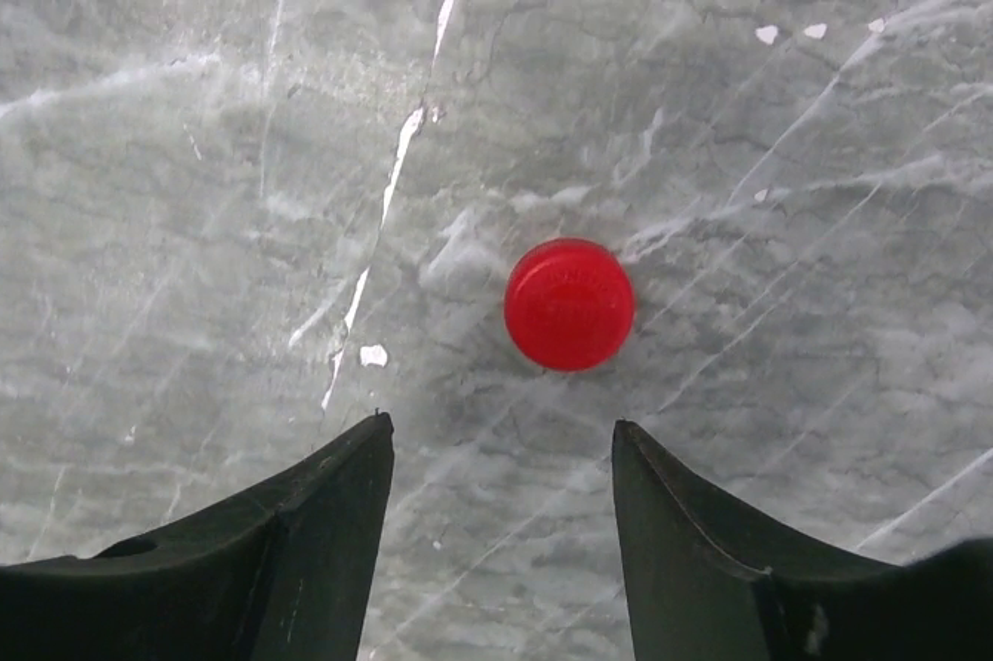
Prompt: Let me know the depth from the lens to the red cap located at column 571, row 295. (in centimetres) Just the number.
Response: 15.4

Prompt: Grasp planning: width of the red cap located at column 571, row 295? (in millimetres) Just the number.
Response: 31

